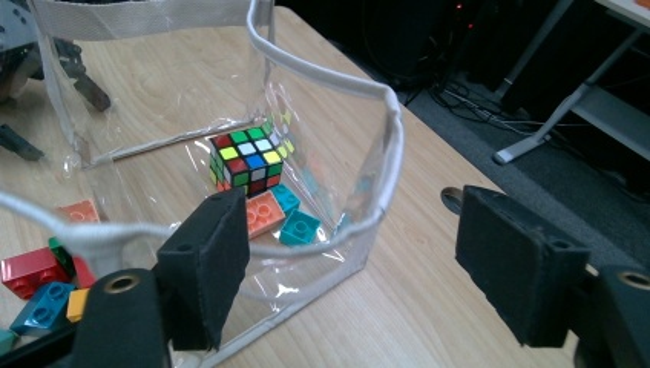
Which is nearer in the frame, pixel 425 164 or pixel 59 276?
pixel 59 276

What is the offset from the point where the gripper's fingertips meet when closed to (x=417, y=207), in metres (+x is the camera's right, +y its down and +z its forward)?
(0.108, 0.020, 0.303)

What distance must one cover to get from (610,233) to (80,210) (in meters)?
1.948

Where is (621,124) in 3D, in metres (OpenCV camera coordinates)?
(1.375, -0.279, 1.528)

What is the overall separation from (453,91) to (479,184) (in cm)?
171.2

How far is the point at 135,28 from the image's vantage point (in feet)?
0.864

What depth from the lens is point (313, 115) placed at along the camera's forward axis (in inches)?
19.04

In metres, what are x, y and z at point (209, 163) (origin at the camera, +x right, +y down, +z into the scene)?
(-0.132, -0.025, 0.382)

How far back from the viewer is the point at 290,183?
1.283 ft

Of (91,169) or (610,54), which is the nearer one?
(91,169)

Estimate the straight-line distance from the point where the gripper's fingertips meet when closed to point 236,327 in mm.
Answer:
215

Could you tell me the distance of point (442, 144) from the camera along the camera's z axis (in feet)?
1.686

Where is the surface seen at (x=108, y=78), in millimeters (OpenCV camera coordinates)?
(-284, -140, 435)

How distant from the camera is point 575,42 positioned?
1.658 meters

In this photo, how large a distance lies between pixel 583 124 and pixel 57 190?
223.6cm

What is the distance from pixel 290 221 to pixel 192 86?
26.2 cm

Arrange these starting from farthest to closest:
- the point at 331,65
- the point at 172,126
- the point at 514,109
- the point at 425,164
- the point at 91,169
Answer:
1. the point at 514,109
2. the point at 331,65
3. the point at 425,164
4. the point at 172,126
5. the point at 91,169

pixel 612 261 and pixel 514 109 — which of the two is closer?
pixel 612 261

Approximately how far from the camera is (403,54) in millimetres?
1691

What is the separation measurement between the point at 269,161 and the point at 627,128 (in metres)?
1.886

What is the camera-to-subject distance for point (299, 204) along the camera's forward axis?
0.375 metres

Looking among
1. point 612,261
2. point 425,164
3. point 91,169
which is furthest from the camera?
point 612,261

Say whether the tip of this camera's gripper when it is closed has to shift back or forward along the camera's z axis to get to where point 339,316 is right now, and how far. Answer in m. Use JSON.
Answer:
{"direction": "forward", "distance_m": 0.192}

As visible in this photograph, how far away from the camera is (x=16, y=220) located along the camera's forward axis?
29.4 cm

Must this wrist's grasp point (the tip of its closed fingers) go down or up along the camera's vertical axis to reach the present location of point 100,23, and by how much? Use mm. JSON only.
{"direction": "up", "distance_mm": 124}

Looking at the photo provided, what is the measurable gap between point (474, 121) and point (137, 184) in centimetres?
186.0

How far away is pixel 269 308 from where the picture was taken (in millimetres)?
293
